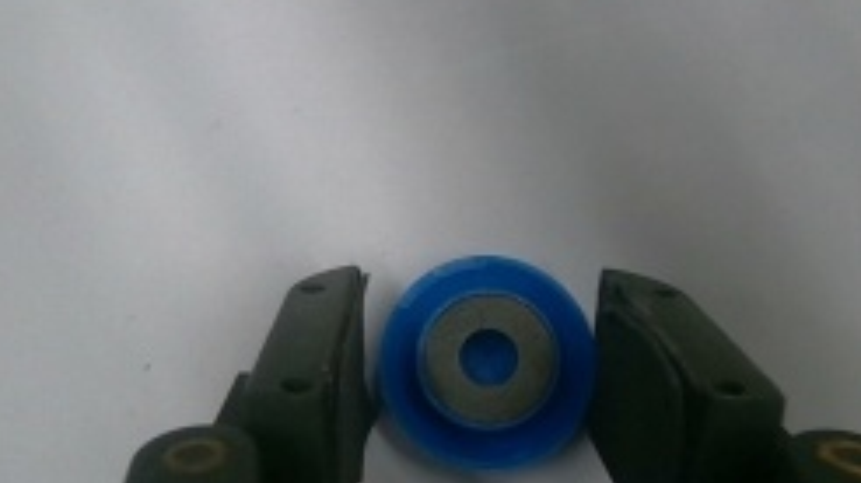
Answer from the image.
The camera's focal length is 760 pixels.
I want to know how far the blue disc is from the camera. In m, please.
~0.093 m.
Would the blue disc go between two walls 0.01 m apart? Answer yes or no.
No.
